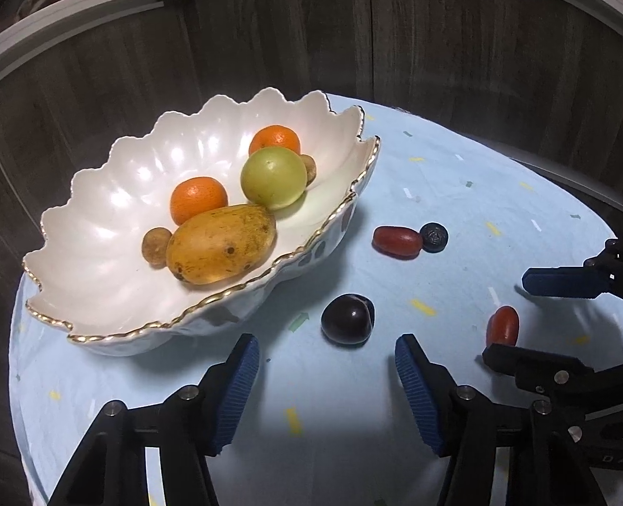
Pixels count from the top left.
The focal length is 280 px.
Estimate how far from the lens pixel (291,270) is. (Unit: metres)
0.120
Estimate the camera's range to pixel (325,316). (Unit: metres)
0.134
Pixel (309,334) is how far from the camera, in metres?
0.148
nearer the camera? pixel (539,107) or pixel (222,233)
pixel (222,233)
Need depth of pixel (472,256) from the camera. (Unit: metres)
0.169
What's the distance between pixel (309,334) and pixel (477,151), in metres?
0.268
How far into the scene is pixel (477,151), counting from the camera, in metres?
0.256
